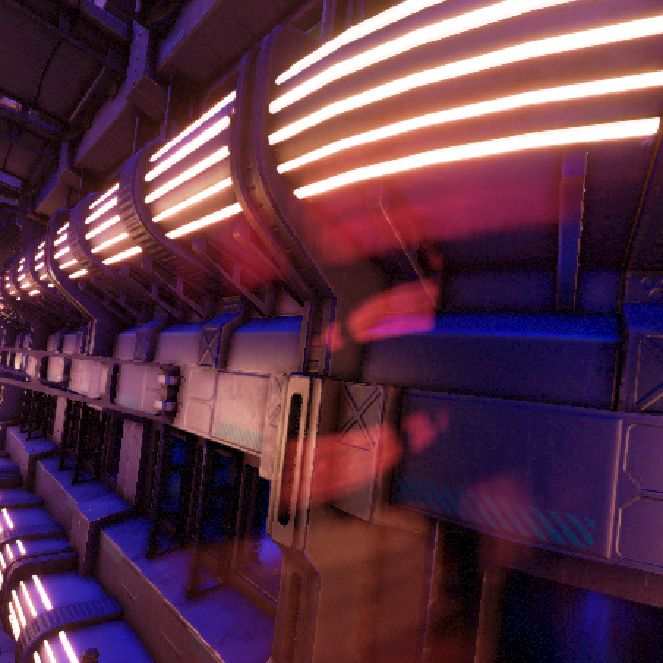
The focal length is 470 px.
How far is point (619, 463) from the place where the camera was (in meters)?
1.88

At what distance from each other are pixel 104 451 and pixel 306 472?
7.30m

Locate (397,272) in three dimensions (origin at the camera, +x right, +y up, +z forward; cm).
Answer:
(45, 37, 311)

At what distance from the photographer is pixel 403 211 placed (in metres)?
2.49

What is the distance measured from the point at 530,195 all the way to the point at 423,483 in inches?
59.4

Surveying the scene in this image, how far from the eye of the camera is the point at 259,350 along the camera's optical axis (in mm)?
3860

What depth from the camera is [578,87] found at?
166 centimetres

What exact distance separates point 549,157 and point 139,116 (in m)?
7.85

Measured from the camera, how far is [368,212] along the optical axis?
2.65 m

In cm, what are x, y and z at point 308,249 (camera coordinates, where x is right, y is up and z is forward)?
(-12, 46, 279)

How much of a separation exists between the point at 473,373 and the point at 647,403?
82 centimetres

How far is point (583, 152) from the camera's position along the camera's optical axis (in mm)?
1810

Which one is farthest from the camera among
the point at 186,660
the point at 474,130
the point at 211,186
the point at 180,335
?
the point at 180,335

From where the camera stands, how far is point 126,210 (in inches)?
158

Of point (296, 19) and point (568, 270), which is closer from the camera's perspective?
point (568, 270)

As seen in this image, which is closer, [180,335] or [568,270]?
[568,270]

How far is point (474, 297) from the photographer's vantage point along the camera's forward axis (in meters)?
2.70

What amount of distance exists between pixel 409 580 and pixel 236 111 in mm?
2997

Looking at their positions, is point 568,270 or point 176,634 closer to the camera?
point 568,270

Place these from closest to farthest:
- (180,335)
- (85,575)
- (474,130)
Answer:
(474,130) < (180,335) < (85,575)

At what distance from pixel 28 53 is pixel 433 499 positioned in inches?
398

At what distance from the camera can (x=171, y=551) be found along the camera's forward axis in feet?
18.2

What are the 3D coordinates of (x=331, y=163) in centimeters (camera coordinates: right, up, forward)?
(1, 82, 243)
